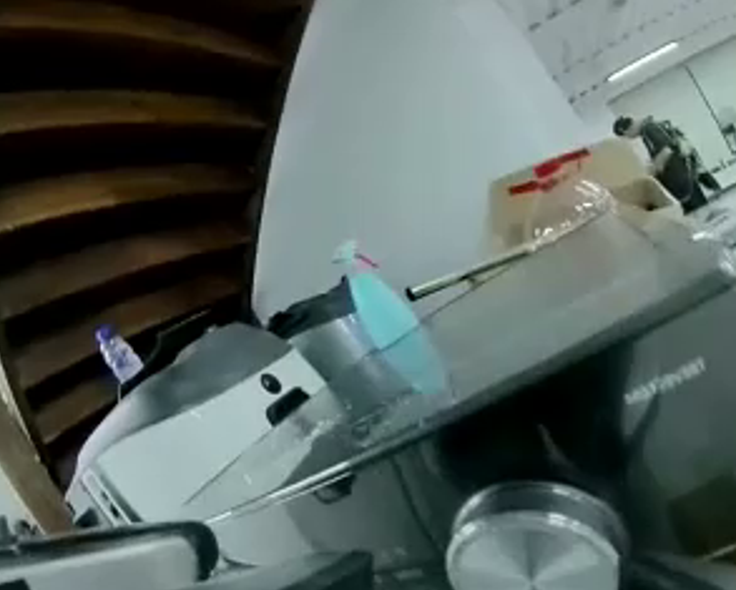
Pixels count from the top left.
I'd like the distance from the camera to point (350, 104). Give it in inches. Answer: 64.9 in.
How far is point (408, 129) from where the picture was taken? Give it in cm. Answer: 158.5 cm.
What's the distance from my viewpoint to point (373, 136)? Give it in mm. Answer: 1646 mm.
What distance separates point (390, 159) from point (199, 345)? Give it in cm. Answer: 115.1 cm.
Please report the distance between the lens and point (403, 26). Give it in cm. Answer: 150.4 cm.
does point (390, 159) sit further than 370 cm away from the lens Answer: No.
